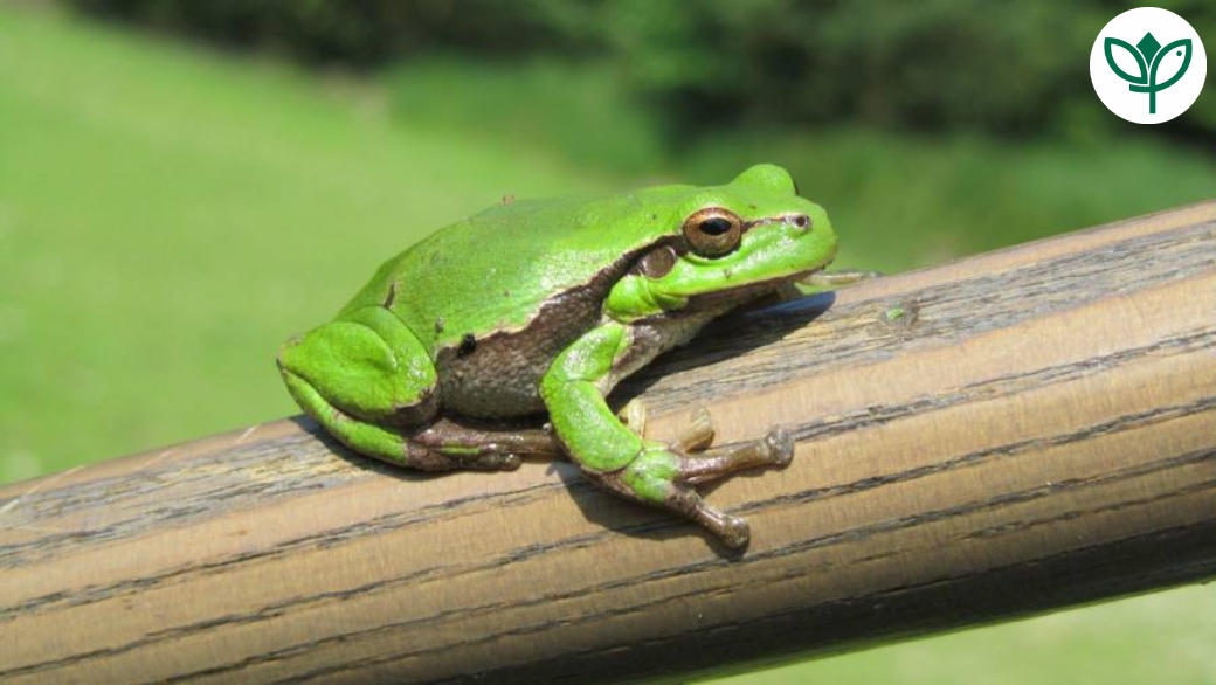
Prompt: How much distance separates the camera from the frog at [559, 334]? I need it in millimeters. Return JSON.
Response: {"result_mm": 148}

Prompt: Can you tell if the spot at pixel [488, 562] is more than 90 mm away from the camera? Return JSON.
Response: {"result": true}

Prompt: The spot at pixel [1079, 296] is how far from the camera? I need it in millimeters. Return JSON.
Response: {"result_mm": 119}

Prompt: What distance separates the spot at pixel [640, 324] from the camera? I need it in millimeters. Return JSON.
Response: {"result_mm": 142}

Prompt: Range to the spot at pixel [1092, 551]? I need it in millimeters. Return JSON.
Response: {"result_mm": 116}

